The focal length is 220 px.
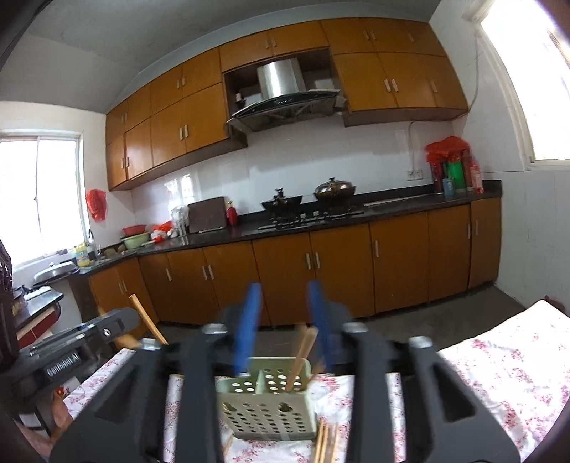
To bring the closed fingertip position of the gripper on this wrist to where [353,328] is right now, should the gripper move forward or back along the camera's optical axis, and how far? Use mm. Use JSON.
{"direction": "back", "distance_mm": 45}

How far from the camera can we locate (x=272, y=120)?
164.9 centimetres

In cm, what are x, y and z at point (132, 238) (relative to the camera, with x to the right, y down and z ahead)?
(-161.9, 7.5, 193.4)

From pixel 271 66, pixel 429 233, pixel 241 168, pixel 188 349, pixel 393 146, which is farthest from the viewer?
pixel 241 168

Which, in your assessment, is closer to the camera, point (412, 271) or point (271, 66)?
point (412, 271)

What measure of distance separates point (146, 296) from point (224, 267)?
3.077 ft

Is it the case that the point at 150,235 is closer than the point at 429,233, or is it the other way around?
the point at 429,233

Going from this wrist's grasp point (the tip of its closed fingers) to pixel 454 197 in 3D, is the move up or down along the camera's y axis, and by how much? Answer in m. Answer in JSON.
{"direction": "up", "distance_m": 0.277}

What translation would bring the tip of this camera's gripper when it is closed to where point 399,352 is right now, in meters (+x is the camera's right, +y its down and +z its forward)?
(0.047, 0.014, -0.056)

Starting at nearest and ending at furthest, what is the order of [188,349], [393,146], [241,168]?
[188,349]
[393,146]
[241,168]

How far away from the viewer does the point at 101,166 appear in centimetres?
176.7

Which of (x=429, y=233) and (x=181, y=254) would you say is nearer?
(x=429, y=233)

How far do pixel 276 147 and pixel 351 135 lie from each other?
26.26 inches

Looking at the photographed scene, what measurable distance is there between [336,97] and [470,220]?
1.294m

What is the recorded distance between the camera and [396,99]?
126.7 centimetres

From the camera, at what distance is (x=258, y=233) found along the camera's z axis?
1432 millimetres

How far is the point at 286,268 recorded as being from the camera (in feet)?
4.678

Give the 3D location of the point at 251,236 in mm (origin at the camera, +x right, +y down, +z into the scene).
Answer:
(-218, 32, 1429)

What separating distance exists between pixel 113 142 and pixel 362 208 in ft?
8.617

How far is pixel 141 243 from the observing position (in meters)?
2.002

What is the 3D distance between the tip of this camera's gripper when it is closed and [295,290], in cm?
136.4

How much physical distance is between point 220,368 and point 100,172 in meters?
2.733

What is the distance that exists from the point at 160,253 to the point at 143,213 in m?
1.050

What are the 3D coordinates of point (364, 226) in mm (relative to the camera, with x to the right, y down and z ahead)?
(491, -31, 1291)

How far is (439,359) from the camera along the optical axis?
0.060 metres

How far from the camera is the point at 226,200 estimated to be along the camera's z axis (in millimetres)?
2017

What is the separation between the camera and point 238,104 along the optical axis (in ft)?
5.673
